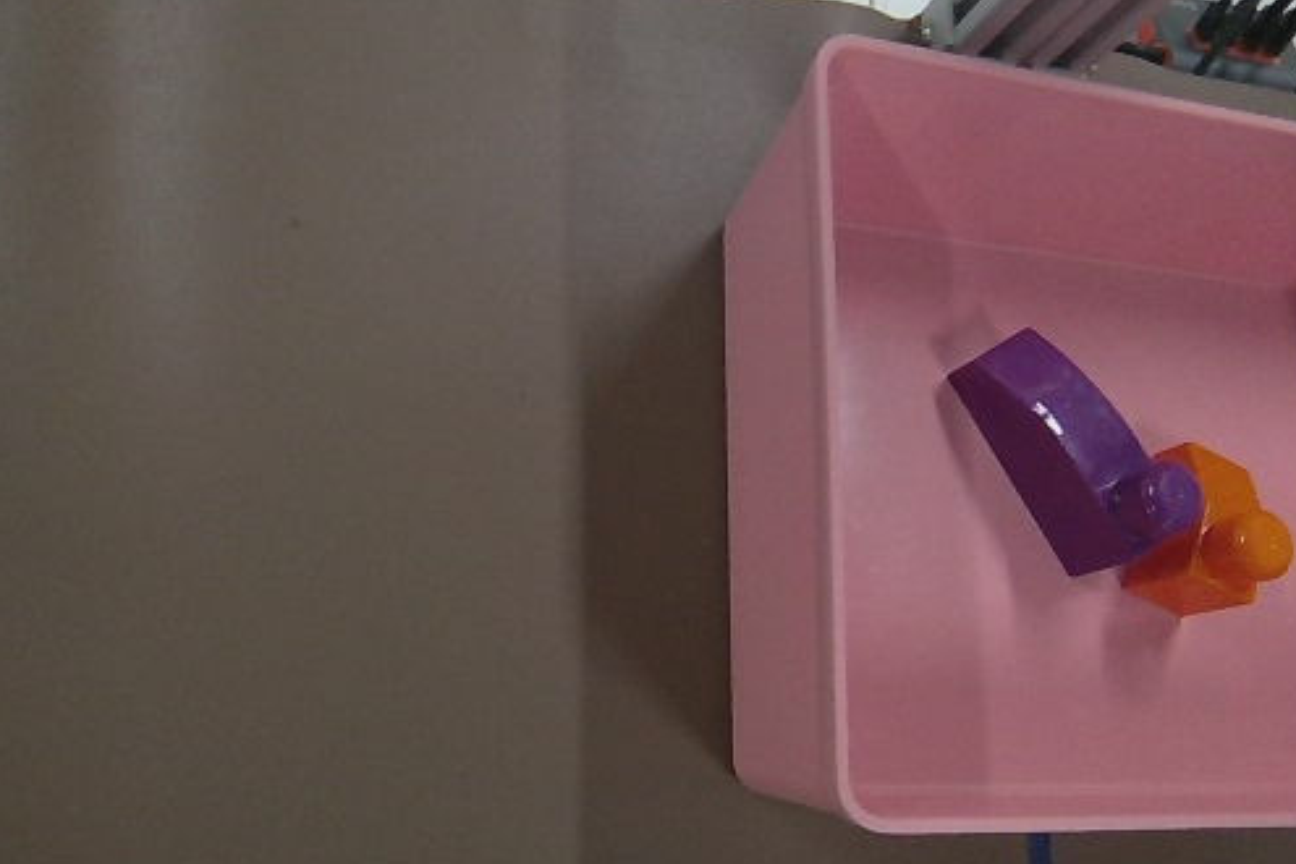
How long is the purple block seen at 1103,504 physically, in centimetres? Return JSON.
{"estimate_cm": 9.4}
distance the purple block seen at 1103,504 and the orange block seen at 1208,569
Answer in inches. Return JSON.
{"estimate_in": 1.9}
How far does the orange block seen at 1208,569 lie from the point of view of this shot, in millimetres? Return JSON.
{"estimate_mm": 450}
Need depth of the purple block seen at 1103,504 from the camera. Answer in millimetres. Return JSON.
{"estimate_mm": 444}
